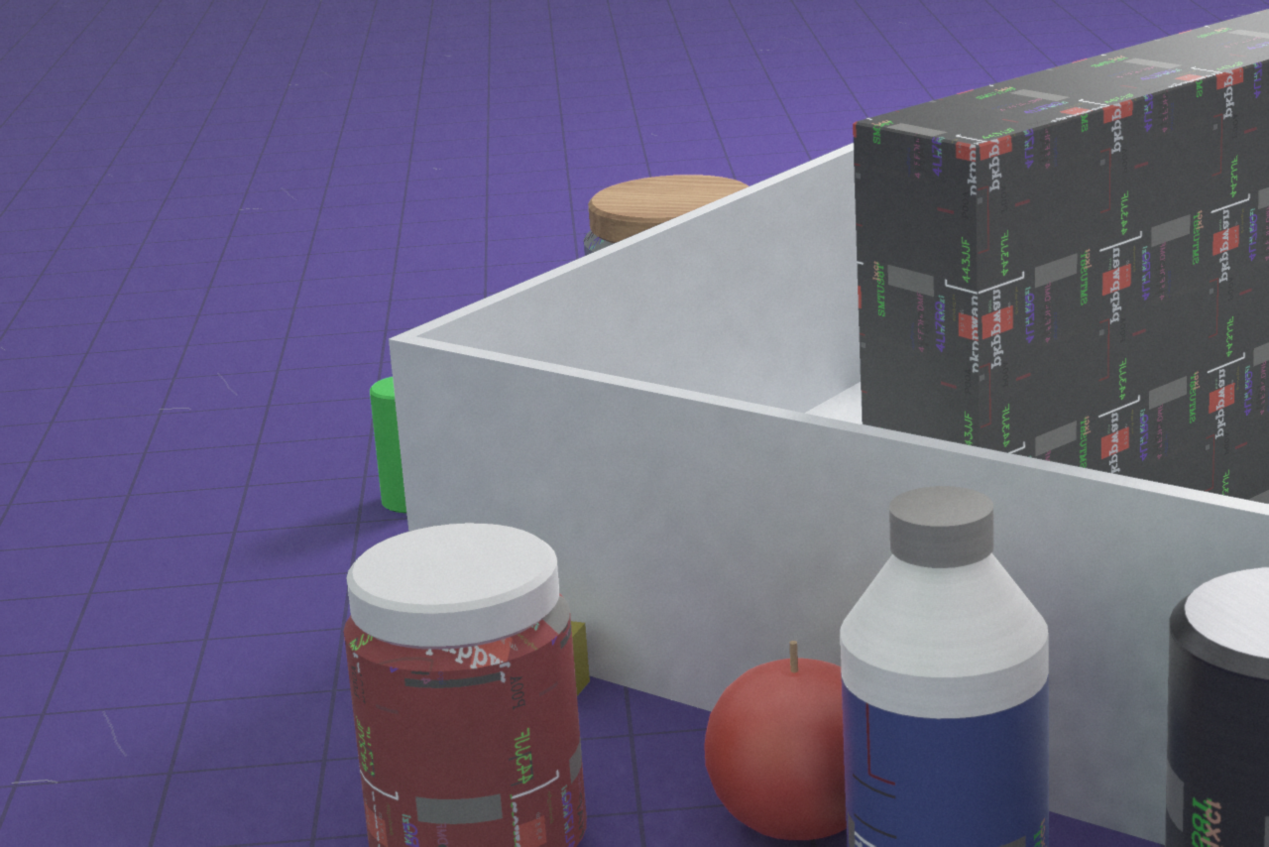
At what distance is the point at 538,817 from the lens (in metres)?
0.74

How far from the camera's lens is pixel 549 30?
2068 millimetres

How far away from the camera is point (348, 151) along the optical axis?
1.69 metres

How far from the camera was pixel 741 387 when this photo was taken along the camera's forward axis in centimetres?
107.7

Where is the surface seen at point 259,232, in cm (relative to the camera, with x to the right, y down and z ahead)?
(-23.9, -12.2, 150.2)

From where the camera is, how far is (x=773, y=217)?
3.528 feet

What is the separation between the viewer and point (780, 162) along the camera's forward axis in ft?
5.20

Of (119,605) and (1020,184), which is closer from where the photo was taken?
(1020,184)

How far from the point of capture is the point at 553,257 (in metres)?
1.41

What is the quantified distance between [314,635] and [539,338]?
5.87 inches

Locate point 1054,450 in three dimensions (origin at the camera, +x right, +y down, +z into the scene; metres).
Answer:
(0.147, 0.010, 0.827)

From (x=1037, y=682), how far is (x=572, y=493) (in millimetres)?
231

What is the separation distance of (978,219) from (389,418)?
34.4 centimetres

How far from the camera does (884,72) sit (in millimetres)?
1823

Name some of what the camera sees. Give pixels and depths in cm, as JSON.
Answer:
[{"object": "jar", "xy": [464, 691], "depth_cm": 71.4}]

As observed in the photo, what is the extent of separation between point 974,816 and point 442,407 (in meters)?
0.29

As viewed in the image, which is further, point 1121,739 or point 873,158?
point 873,158

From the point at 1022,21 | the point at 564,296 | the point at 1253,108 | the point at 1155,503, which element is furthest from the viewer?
the point at 1022,21
